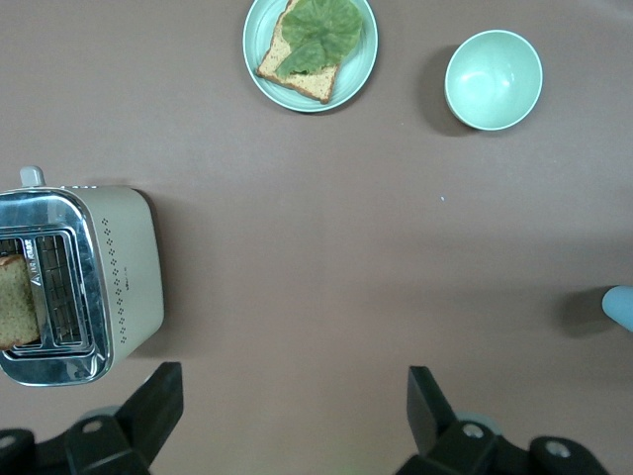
Q1. is the pale blue cup near (493, 83) over 5.5 centimeters wide
A1. Yes

